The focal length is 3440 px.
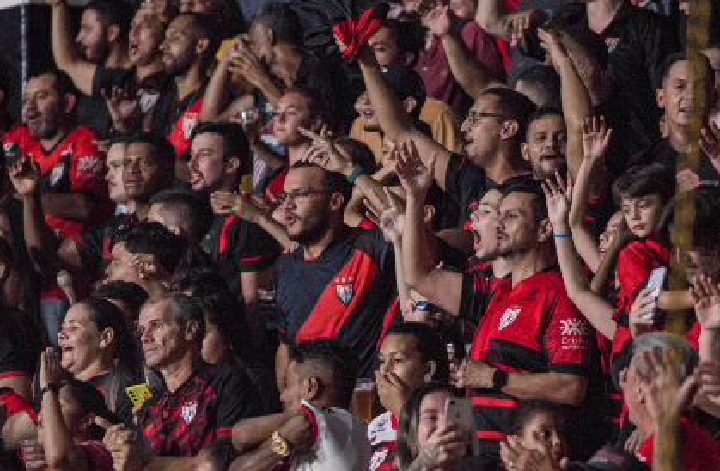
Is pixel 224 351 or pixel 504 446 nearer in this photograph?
pixel 504 446

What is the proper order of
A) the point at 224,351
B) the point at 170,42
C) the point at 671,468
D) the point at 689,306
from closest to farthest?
the point at 671,468 → the point at 689,306 → the point at 224,351 → the point at 170,42

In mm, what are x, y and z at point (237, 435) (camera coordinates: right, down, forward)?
(-408, 670, 11510)

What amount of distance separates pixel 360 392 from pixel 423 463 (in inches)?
113

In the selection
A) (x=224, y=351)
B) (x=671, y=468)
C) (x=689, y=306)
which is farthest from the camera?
(x=224, y=351)

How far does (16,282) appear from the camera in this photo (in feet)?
54.0

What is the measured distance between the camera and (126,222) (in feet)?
52.7

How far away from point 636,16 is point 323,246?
177 cm

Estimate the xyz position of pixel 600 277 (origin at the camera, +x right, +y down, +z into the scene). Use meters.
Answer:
(0.84, 0.15, 12.02)

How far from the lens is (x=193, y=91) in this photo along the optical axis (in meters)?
18.7

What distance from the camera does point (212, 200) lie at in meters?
15.0

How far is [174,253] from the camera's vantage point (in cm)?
1467

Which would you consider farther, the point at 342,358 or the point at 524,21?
the point at 524,21

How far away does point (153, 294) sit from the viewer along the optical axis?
1454 cm

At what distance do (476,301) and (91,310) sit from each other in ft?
5.60

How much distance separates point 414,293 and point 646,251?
5.02 ft

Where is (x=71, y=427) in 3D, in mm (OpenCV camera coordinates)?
(-1043, 692, 12421)

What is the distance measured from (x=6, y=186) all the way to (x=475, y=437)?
800cm

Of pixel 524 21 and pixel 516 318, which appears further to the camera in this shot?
pixel 524 21

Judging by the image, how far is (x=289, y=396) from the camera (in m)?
12.1

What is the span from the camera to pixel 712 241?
11569mm

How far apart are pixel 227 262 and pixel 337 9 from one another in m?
2.82

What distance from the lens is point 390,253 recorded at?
45.7ft
